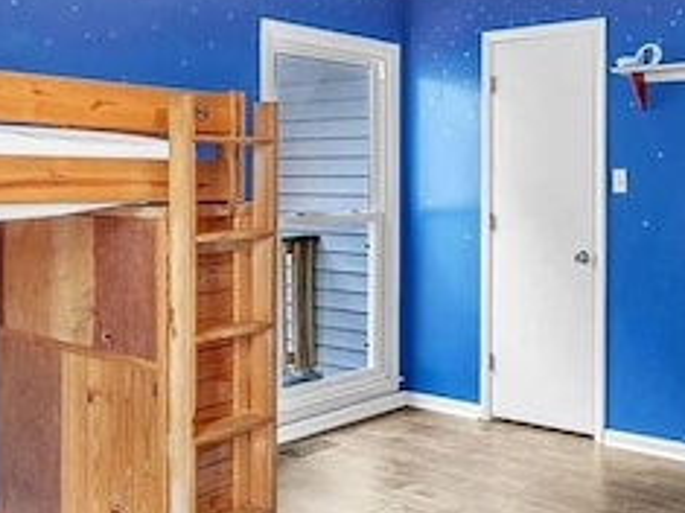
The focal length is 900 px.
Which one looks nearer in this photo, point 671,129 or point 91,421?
point 91,421

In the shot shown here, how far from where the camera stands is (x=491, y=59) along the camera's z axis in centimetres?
480

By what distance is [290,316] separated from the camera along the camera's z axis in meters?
5.39

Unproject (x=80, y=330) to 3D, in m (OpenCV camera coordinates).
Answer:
(-0.86, 0.24, 3.13)

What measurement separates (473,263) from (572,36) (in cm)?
136

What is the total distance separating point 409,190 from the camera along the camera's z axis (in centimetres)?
525

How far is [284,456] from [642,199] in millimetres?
2129

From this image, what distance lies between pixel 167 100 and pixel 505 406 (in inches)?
114

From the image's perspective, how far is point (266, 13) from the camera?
4.37 metres

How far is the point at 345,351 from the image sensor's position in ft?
17.9

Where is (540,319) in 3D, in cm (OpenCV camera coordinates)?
(106, 32, 471)

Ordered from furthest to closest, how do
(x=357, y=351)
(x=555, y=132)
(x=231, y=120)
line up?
(x=357, y=351), (x=555, y=132), (x=231, y=120)

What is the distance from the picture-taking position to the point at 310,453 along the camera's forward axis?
449cm

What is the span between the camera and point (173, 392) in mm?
2731

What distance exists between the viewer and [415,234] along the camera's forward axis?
5.24m

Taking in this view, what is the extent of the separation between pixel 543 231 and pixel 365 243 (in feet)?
3.61

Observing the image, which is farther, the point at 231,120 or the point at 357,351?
the point at 357,351

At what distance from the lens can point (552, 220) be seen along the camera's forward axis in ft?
15.2

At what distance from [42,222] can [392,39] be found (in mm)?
2535

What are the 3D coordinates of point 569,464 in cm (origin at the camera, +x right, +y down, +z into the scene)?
(106, 96, 417)

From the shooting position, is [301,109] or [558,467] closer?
[558,467]

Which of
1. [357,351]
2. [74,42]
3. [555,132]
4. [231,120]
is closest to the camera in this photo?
[231,120]

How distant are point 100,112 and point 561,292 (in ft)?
9.17
